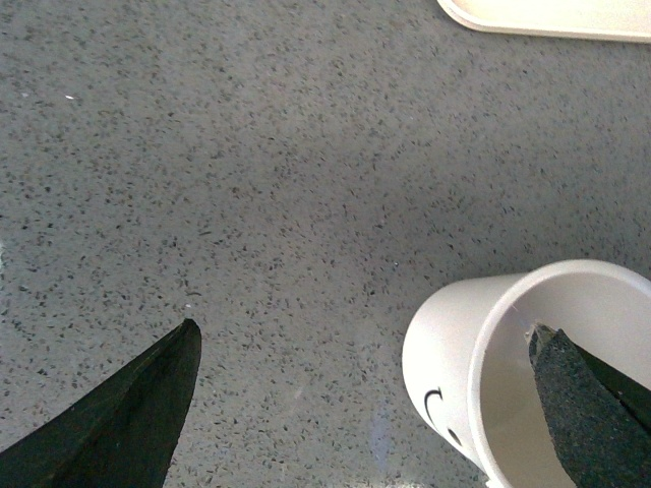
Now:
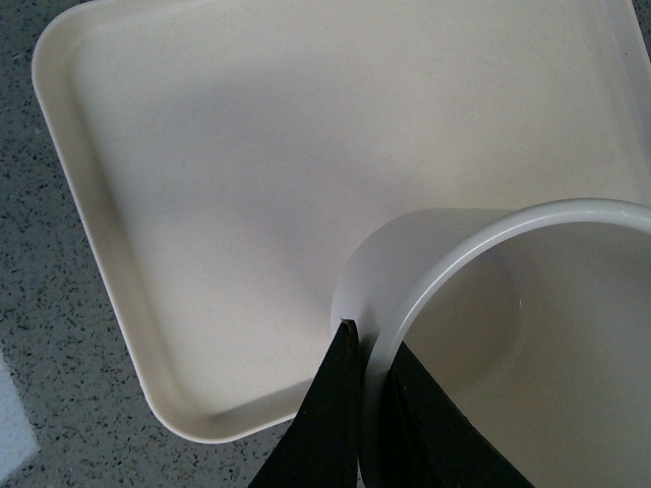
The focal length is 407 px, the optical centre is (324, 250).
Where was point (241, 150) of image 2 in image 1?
out of view
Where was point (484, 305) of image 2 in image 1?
out of view
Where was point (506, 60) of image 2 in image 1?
out of view
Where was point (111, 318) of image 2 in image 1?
out of view
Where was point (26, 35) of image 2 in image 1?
out of view
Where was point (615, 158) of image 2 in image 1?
out of view
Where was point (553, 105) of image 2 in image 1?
out of view
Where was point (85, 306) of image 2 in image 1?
out of view
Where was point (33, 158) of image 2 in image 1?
out of view
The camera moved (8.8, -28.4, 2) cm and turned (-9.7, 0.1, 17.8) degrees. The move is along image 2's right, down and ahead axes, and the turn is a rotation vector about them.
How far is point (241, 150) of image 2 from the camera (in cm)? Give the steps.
Match in image 1: out of view, so can't triangulate
Depth ≈ 20.5 cm
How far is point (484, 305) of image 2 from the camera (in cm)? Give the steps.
Match in image 1: out of view, so can't triangulate
Depth ≈ 17.1 cm
